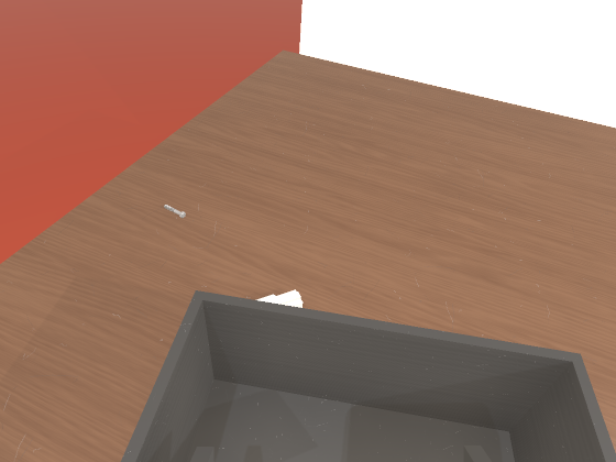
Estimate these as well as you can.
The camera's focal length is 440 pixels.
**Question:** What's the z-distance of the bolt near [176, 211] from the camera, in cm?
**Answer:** About 35.2 centimeters.

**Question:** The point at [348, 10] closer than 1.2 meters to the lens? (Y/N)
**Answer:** Y.

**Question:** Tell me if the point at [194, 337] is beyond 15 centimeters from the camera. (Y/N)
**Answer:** Y.

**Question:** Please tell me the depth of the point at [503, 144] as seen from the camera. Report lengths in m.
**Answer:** About 0.474 meters.

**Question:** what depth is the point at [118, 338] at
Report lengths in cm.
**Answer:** About 26.9 centimeters.

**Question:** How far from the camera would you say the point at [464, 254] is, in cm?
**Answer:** About 34.5 centimeters.

